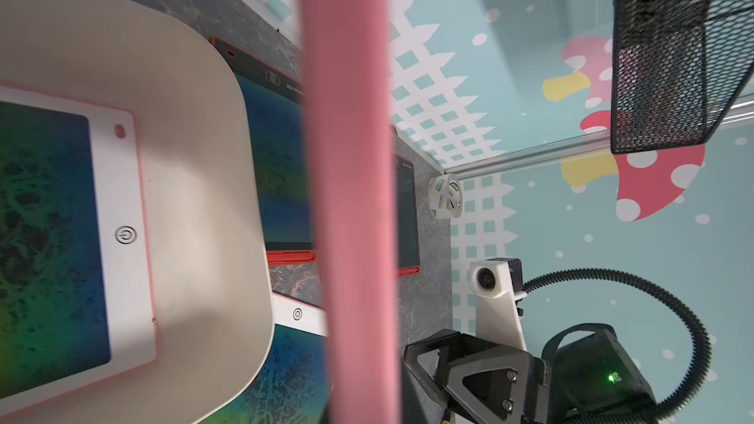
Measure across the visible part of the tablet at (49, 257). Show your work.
Physical span ≈ 18.8 cm
Opposite edges: (49, 95), (49, 398)
Span in pixels = 398 − 95 = 303 px
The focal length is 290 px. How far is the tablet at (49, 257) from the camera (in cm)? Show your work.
Depth = focal length × physical span ÷ span in pixels = 290 × 18.8 ÷ 303 = 18.0 cm
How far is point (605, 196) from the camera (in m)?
0.649
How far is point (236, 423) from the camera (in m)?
0.286
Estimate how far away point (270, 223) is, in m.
0.348
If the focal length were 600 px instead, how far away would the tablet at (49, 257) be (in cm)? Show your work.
Depth = focal length × physical span ÷ span in pixels = 600 × 18.8 ÷ 303 = 37.2 cm
